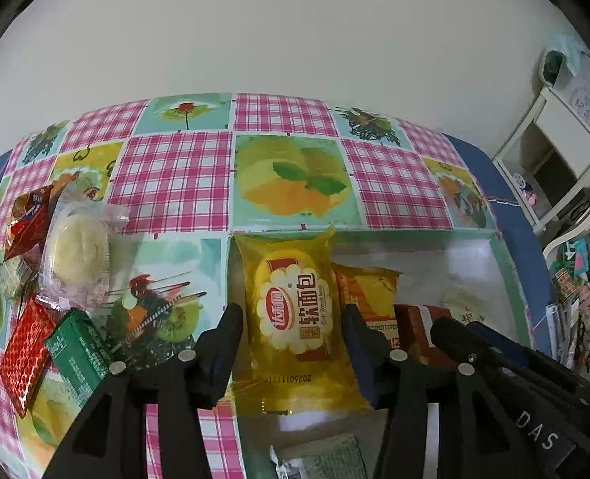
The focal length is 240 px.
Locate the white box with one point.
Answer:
(507, 277)

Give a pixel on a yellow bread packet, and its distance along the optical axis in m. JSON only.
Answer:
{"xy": [290, 277], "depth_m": 0.113}

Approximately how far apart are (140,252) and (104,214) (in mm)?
44

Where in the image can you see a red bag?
[27, 222]

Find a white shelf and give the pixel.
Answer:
(558, 144)

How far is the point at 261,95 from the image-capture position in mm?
281

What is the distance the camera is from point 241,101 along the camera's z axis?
0.871ft

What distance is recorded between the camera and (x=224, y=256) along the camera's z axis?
17.7cm

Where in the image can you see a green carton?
[80, 351]

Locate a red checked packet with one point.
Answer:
(25, 355)

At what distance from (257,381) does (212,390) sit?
35 millimetres

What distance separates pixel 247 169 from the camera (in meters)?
0.216

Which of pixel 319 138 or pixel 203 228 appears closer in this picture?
pixel 203 228

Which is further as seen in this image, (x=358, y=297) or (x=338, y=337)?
(x=358, y=297)

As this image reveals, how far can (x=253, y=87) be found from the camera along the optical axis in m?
0.277

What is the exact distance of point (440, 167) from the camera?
296mm

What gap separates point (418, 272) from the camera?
19.8cm

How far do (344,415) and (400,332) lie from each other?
70mm

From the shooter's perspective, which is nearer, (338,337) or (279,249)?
(338,337)

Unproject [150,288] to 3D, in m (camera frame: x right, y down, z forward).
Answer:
(-0.108, 0.036, 0.153)

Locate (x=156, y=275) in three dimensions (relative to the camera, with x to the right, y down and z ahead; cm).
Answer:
(-10.5, 2.6, 15.9)

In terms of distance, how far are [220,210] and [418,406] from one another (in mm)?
187

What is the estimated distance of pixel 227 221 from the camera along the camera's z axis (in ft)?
0.621
